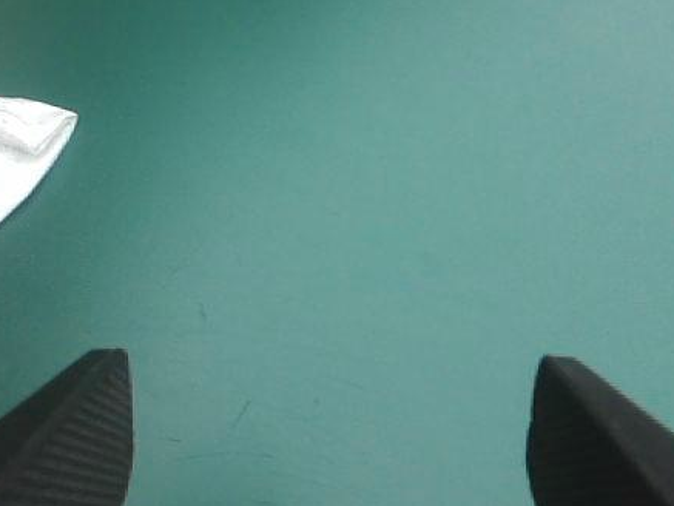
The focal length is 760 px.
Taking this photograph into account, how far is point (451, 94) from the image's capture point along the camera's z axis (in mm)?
488

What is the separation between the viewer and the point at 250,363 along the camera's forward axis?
407 millimetres

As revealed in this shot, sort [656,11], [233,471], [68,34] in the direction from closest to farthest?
[233,471] < [68,34] < [656,11]

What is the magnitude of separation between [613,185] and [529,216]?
0.062 m

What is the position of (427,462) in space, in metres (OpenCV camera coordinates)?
(0.047, 0.108, 0.406)

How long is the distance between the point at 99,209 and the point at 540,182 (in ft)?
0.871

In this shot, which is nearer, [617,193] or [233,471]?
[233,471]

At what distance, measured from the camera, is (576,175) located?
482 millimetres

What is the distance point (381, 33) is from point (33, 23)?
218 millimetres

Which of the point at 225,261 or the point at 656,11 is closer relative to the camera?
the point at 225,261

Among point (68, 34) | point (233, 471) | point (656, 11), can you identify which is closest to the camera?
point (233, 471)

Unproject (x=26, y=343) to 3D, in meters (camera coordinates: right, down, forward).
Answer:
(-0.158, 0.046, 0.392)

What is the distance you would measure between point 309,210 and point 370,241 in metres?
0.040

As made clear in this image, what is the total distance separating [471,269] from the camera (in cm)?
44.8

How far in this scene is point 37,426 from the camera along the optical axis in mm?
93

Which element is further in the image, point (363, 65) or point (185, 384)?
point (363, 65)

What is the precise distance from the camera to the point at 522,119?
490mm

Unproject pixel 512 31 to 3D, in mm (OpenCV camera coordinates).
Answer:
(119, -151, 513)

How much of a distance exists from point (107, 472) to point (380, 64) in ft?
1.349

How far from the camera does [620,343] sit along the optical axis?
447 mm

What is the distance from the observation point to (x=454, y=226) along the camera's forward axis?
456 millimetres

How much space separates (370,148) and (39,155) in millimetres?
193

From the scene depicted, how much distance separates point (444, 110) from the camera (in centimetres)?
48.3
